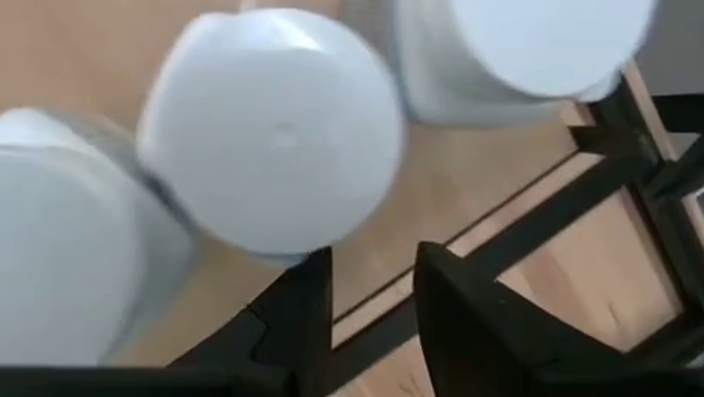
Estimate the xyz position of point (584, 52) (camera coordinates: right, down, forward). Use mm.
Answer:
(40, -25, 88)

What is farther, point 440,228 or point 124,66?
point 440,228

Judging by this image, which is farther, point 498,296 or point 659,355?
point 659,355

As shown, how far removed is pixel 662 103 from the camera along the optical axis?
14.40 inches

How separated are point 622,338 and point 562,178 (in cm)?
25.5

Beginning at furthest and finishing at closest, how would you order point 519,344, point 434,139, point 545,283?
point 545,283 → point 434,139 → point 519,344

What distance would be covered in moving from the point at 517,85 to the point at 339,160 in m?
0.03

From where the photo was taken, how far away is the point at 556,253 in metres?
0.36

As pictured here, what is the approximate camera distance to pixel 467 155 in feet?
0.58

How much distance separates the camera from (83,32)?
142 millimetres

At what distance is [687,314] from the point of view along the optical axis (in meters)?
0.37

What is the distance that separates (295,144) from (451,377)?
0.04 meters

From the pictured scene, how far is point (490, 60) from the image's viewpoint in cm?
8.4

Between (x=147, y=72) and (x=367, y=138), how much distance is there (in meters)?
0.10

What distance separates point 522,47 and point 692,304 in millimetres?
369

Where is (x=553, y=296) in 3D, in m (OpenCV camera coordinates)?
(0.140, 0.067, 0.360)

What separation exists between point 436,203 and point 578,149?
0.06 metres

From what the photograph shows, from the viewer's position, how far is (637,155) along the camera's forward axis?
158mm

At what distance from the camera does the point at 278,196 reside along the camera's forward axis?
0.08 m

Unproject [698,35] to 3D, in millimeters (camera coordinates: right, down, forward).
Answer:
(822, -389, 1217)

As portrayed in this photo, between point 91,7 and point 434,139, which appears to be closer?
point 91,7

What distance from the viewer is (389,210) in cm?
17.4

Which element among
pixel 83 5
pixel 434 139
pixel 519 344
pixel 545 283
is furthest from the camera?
pixel 545 283
